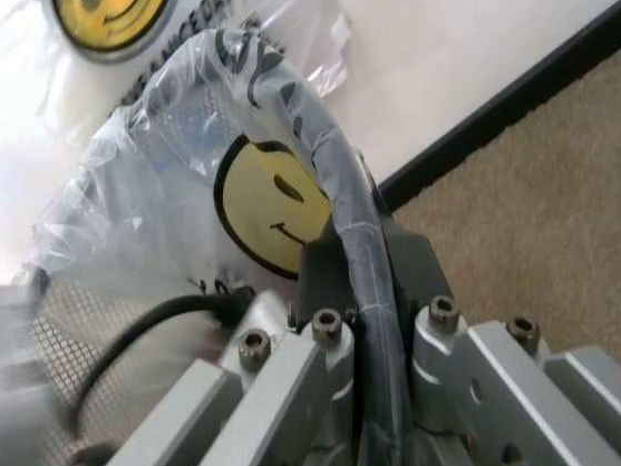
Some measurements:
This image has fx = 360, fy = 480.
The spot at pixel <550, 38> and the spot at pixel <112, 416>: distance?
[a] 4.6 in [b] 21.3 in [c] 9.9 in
b

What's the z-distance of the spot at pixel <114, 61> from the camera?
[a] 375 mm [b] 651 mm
a

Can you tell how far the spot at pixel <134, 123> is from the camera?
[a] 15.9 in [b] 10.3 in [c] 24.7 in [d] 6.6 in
d

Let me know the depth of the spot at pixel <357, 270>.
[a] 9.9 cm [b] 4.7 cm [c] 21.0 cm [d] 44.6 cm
a

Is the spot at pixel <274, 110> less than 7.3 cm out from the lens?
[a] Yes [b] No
b

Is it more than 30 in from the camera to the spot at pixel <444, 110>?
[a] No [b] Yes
a

